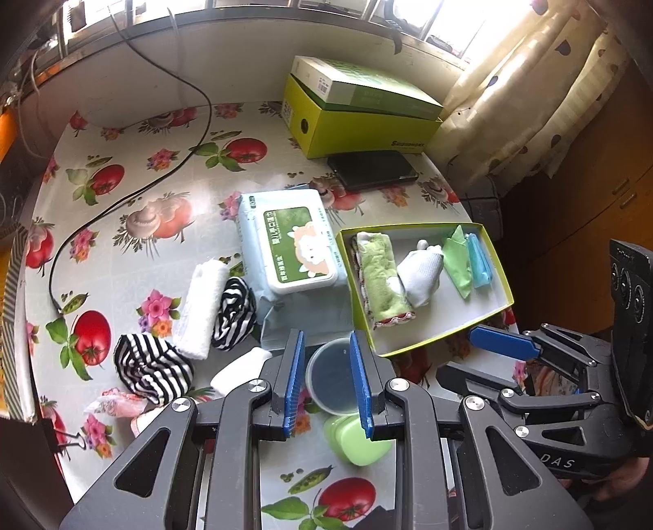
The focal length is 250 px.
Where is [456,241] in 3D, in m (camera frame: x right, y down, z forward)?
(0.198, -0.049, 0.341)

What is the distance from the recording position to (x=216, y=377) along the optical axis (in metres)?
0.20

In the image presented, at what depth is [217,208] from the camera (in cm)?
30.3

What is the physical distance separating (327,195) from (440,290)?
0.22 meters

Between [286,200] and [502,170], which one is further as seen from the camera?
[502,170]

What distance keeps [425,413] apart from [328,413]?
209mm

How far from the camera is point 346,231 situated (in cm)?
29.6

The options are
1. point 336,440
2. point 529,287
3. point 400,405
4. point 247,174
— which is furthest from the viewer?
point 529,287

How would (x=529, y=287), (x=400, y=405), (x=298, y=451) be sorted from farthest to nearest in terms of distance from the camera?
(x=529, y=287) > (x=298, y=451) > (x=400, y=405)

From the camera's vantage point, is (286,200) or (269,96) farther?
(269,96)

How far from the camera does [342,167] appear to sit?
37.9 cm

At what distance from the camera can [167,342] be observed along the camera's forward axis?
20.8cm

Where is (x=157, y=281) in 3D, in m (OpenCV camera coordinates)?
(-0.195, 0.009, 0.247)

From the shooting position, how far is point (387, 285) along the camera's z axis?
0.27 meters

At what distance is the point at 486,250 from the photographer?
1.240 feet

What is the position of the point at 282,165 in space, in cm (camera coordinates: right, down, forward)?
(-6.6, -16.9, 36.2)

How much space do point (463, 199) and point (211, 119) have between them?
71.2 cm

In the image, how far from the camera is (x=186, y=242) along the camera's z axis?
0.27 meters

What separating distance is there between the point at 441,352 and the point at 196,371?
30.2 centimetres

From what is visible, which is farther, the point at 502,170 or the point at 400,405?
the point at 502,170

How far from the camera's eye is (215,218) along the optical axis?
0.30 metres

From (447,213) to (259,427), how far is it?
0.46m

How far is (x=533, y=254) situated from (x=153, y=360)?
1195mm
